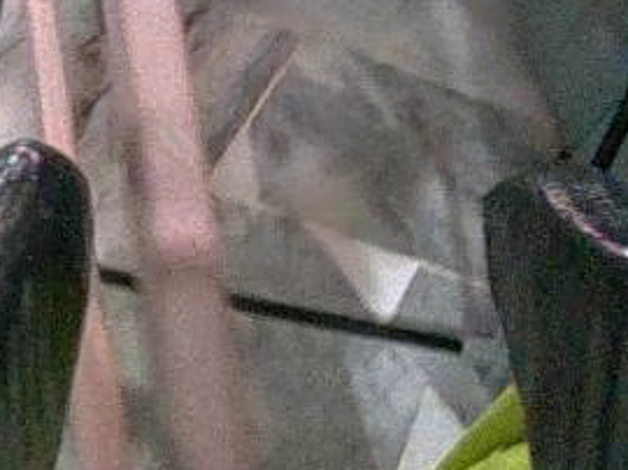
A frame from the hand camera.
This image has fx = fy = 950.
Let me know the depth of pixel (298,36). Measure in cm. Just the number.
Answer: 117.5
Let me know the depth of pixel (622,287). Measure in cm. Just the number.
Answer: 7.6
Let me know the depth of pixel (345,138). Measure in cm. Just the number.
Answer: 110.7
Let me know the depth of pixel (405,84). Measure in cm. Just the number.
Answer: 119.1
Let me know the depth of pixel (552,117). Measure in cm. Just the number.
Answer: 125.0
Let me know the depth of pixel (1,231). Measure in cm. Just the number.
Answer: 7.6
